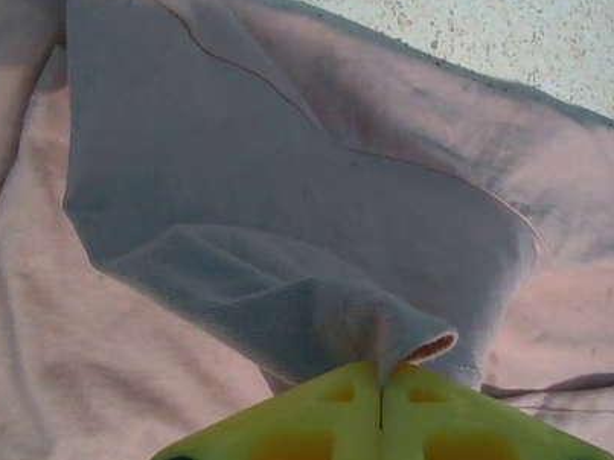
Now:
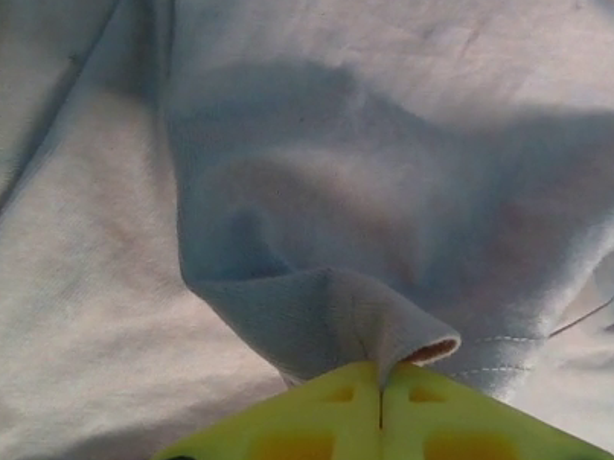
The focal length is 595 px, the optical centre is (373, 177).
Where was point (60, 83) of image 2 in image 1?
out of view
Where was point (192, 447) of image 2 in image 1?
on the gripper
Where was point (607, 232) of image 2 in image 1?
hidden
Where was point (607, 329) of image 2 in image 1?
hidden
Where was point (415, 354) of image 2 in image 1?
on the gripper
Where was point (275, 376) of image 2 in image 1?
out of view
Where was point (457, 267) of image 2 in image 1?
hidden
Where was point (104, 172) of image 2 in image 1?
out of view
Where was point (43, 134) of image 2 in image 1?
out of view
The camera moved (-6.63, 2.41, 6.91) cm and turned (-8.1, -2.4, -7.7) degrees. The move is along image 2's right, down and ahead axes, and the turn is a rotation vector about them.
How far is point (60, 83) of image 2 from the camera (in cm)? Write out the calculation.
Same point in image 1: out of view, so can't triangulate
Depth ≈ 13.0 cm
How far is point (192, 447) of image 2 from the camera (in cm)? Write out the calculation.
Same point in image 1: it moves with the camera, so can't triangulate
Depth ≈ 6.6 cm
